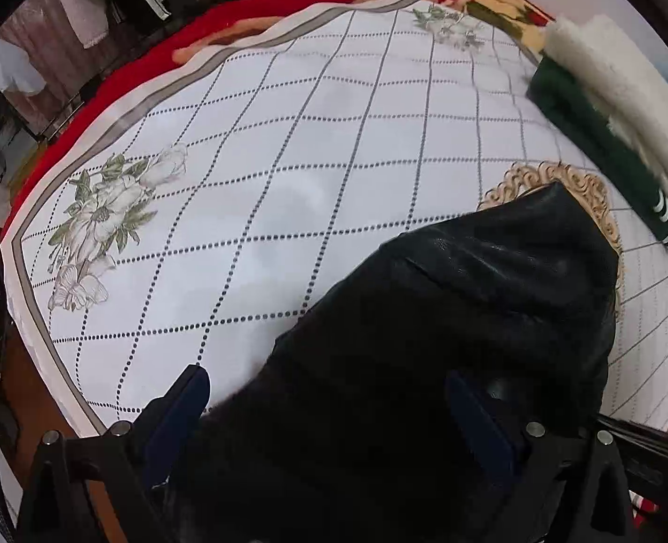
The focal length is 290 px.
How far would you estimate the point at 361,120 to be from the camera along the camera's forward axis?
0.229 meters

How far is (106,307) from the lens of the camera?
0.568 ft

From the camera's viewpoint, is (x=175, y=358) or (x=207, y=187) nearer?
(x=175, y=358)

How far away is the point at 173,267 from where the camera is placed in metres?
0.183

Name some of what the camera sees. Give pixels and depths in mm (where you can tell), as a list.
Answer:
- green garment [596, 143]
- bed [276, 176]: 208 mm
- black leather jacket [441, 340]
- cream fleece [619, 82]

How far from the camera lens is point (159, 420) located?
0.062 metres

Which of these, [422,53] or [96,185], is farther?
[422,53]

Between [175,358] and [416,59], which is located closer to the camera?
[175,358]

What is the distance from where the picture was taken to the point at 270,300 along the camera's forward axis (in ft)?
0.601

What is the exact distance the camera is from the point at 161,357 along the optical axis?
0.166 meters

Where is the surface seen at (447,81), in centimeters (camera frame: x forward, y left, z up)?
(25.9, -13.1, 22.0)

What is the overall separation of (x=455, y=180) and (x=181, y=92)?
285mm

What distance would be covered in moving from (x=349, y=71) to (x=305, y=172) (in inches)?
5.79

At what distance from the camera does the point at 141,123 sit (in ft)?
0.716

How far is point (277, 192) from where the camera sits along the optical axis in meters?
0.204

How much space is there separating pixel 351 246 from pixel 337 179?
2.15 inches

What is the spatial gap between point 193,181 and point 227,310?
0.110 metres

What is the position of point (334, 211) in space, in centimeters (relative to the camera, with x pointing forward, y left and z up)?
(20.3, -0.1, 4.3)
